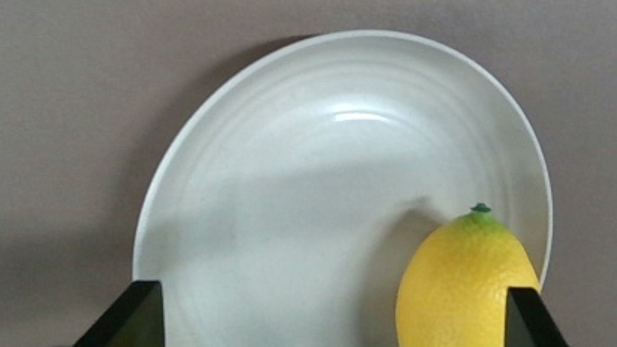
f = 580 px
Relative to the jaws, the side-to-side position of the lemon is 1.9 inches to the right.
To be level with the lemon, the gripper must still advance 3.1 inches.
